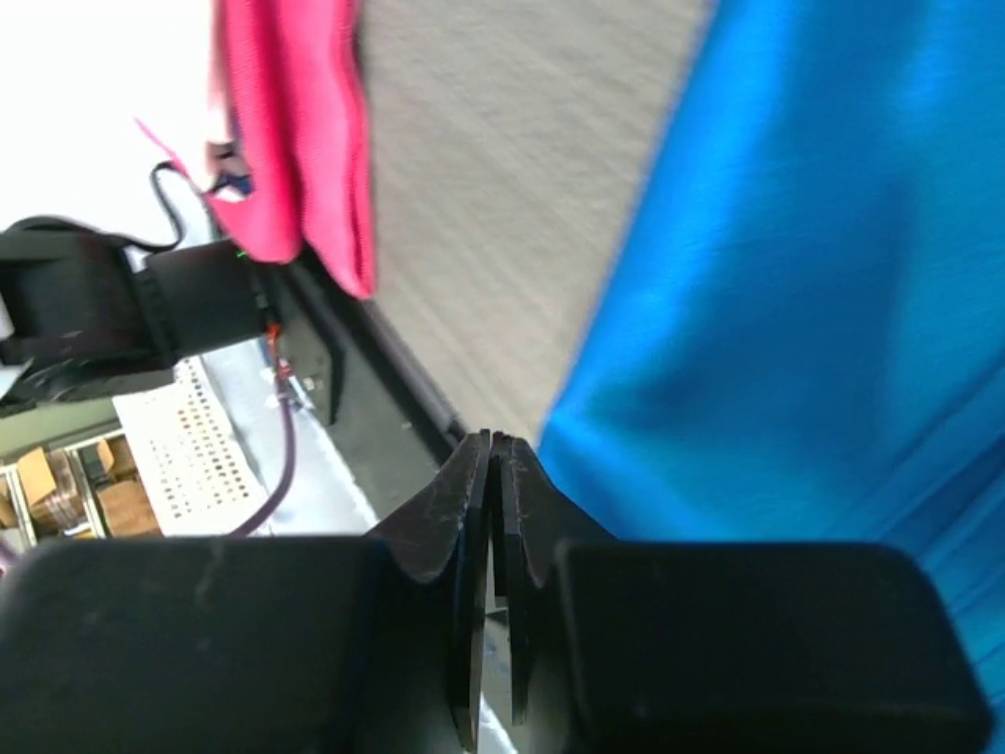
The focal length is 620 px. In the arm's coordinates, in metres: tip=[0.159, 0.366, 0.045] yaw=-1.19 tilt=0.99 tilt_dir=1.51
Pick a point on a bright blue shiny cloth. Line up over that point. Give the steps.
Bright blue shiny cloth: pixel (790, 369)
Spot straight below the gripper: (585, 412)
Offset right in the image ≈ 0.046 m
Offset up in the image ≈ 0.030 m
Image right, in the arm's axes = (cos(yaw), sin(yaw)) = (cos(-1.19), sin(-1.19)) = (0.372, -0.928)
Image up, in the arm's axes = (-sin(yaw), cos(yaw)) = (0.928, 0.372)
Move = offset right * image right + offset up * image up = 0.046 * (0.372, -0.928) + 0.030 * (0.928, 0.372) = (0.045, -0.032) m
Goal = tip + move = (0.159, 0.366) + (0.045, -0.032) = (0.204, 0.334) m
Distance to move = sqrt(0.045^2 + (-0.032)^2) = 0.055 m
Lined up before moving (within 0.02 m)? 0.055 >= 0.02, so no
